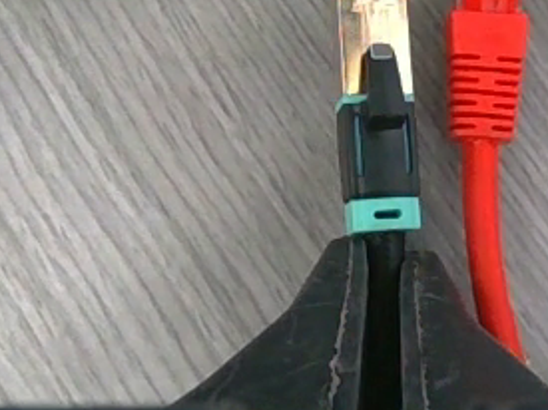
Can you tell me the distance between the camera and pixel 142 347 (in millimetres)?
155

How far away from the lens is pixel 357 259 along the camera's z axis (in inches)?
5.20

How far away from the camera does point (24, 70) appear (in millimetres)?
162

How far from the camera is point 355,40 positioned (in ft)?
0.456

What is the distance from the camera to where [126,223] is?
158mm

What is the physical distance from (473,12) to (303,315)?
0.062m

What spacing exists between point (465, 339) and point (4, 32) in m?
0.106

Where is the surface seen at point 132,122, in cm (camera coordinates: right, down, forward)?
(-2.5, -1.5, 15.9)

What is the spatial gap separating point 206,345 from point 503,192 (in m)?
0.059

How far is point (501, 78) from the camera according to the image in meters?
0.139

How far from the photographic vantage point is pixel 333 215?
15.5 centimetres

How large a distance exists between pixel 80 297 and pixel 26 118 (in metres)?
0.033

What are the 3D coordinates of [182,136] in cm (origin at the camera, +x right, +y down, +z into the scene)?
(-1.6, -1.2, 15.8)

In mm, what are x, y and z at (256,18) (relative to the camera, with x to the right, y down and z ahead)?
(-3, -34, 159)

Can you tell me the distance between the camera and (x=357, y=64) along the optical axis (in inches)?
5.46

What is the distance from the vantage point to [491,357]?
0.093 m

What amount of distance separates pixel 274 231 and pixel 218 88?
0.028 meters

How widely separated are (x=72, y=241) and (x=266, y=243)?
0.034 m
